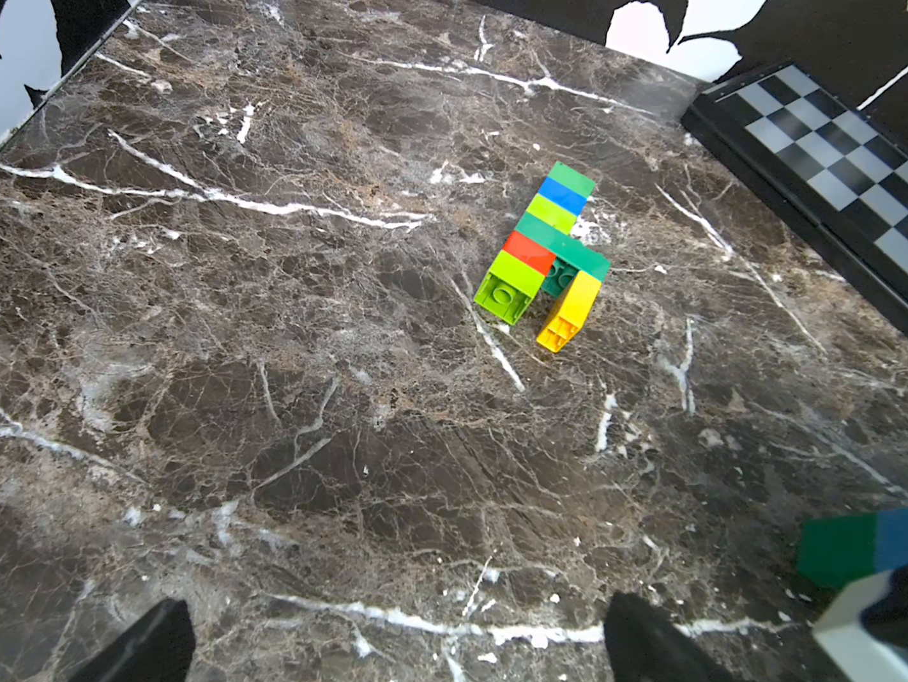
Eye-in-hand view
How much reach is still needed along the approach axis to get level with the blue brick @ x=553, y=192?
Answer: 25.2 cm
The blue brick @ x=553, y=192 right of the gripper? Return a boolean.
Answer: True
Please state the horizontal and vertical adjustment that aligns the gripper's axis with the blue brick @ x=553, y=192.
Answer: 11.1 cm right / 5.7 cm up
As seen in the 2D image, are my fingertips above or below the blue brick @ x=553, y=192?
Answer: Below
